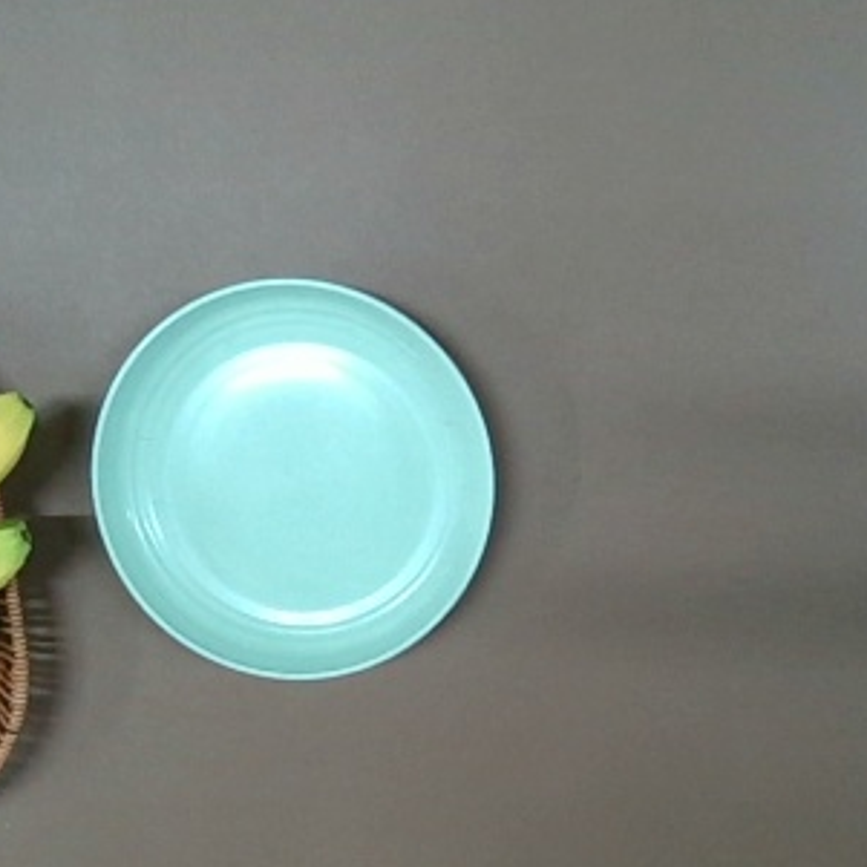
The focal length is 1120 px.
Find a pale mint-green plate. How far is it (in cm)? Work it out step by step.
Pixel: (295, 476)
Edge pixels: (93, 479), (493, 479)
Span in pixels = 493 - 93 = 400 px
True span: about 19.7 cm
Depth = focal length * true span / span in pixels = 1120 * 19.7 / 400 = 55.2 cm
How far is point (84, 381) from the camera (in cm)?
56.5
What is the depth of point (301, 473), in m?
0.565
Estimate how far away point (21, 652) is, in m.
0.564
